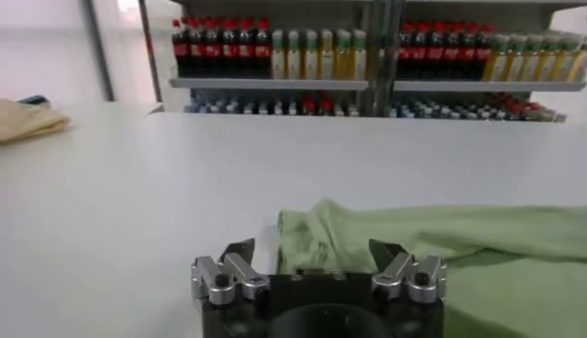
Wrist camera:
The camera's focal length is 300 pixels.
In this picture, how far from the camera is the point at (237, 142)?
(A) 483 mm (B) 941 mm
A
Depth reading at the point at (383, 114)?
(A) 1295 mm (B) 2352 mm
A
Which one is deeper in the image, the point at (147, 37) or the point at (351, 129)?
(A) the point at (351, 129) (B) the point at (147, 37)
B
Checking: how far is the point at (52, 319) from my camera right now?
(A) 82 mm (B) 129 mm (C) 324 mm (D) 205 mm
D
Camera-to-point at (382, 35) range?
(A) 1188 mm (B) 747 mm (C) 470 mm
A
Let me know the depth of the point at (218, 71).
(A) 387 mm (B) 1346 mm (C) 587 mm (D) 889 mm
B
